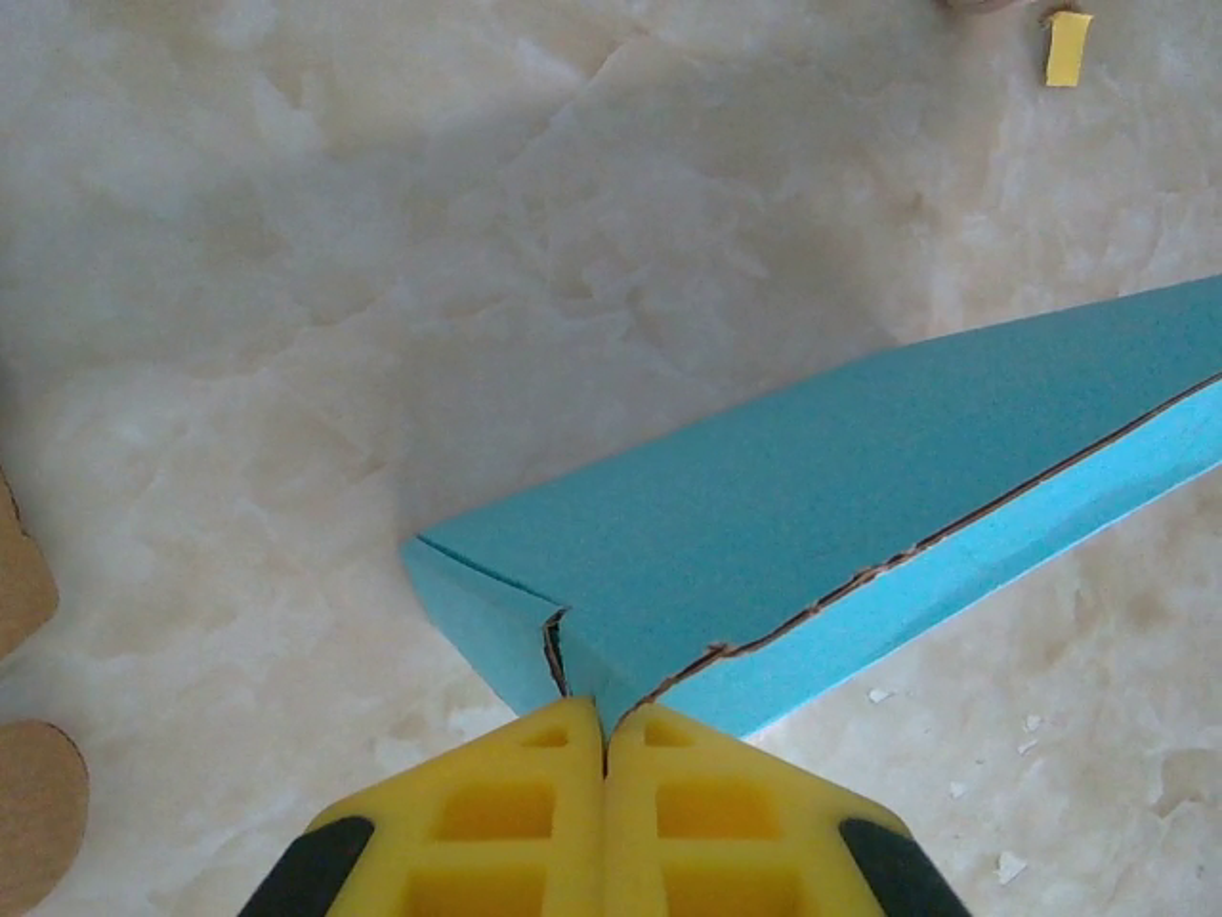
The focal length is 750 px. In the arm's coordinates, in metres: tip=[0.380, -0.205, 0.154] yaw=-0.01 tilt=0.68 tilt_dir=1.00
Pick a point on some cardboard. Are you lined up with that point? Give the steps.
Cardboard: pixel (732, 564)
Going straight down, the gripper lands at: (417, 629)
Offset right in the picture ≈ 0.035 m
Offset up in the picture ≈ 0.021 m
Picture right, in the arm's axes = (cos(yaw), sin(yaw)) = (cos(-0.01), sin(-0.01)) = (1.000, -0.010)
Picture up, in the arm's axes = (-sin(yaw), cos(yaw)) = (0.010, 1.000)
Move = offset right × picture right + offset up × picture up = 0.035 × (1.000, -0.010) + 0.021 × (0.010, 1.000) = (0.035, 0.021) m
Target = tip + move = (0.380, -0.205) + (0.035, 0.021) = (0.415, -0.184) m
Length of the move = √(0.035² + 0.021²) = 0.041 m
Lined up (within 0.02 m)? 0.041 ≥ 0.02, so no
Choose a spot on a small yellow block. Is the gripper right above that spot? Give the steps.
Small yellow block: pixel (1062, 33)
Going straight down, the gripper lands at: (417, 629)
Offset right in the picture ≈ 0.268 m
Offset up in the picture ≈ 0.250 m
Picture right, in the arm's axes = (cos(yaw), sin(yaw)) = (cos(-0.01), sin(-0.01)) = (1.000, -0.010)
Picture up, in the arm's axes = (-sin(yaw), cos(yaw)) = (0.010, 1.000)
Move = offset right × picture right + offset up × picture up = 0.268 × (1.000, -0.010) + 0.250 × (0.010, 1.000) = (0.271, 0.247) m
Target = tip + move = (0.380, -0.205) + (0.271, 0.247) = (0.651, 0.042) m
Length of the move = √(0.271² + 0.247²) = 0.367 m
Lined up (within 0.02 m)? 0.367 ≥ 0.02, so no
